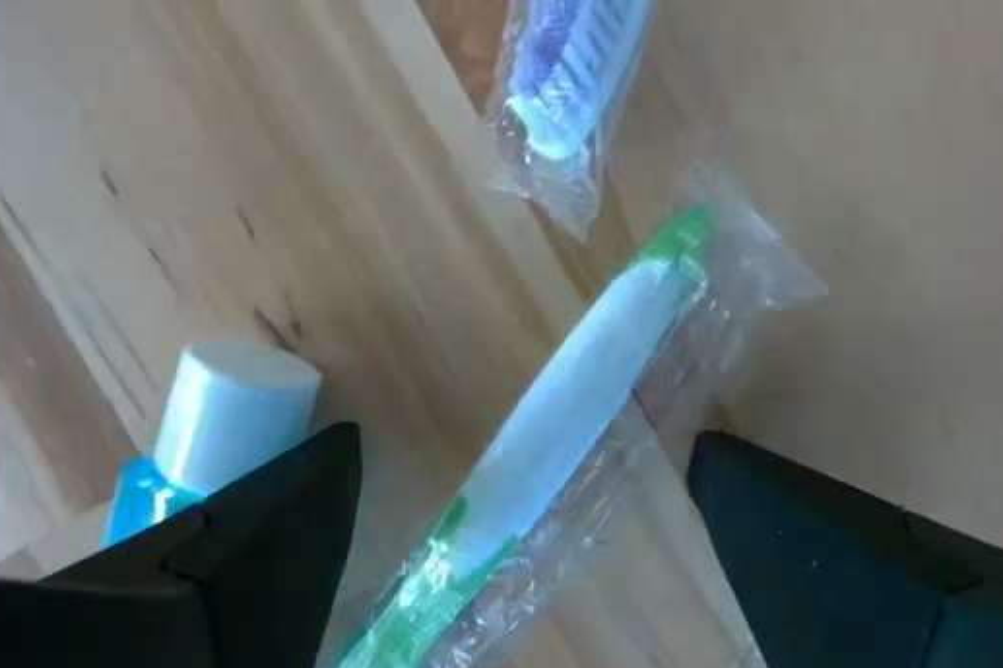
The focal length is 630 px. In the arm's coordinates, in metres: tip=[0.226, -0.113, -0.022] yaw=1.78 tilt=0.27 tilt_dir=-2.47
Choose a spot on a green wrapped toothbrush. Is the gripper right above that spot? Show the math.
Green wrapped toothbrush: pixel (528, 476)
Going straight down, the gripper lands at: (533, 464)
Offset right in the picture ≈ 0.000 m
Offset up in the picture ≈ 0.004 m
Picture right, in the arm's axes = (cos(yaw), sin(yaw)) = (cos(1.78), sin(1.78)) = (-0.208, 0.978)
Picture up, in the arm's axes = (-sin(yaw), cos(yaw)) = (-0.978, -0.208)
Move = offset right × picture right + offset up × picture up = 0.000 × (-0.208, 0.978) + 0.004 × (-0.978, -0.208) = (-0.004, -0.001) m
Target = tip + move = (0.226, -0.113) + (-0.004, -0.001) = (0.222, -0.114) m
Length of the move = √((-0.004)² + (-0.001)²) = 0.004 m
Lined up (within 0.02 m)? 0.004 < 0.02, so yes
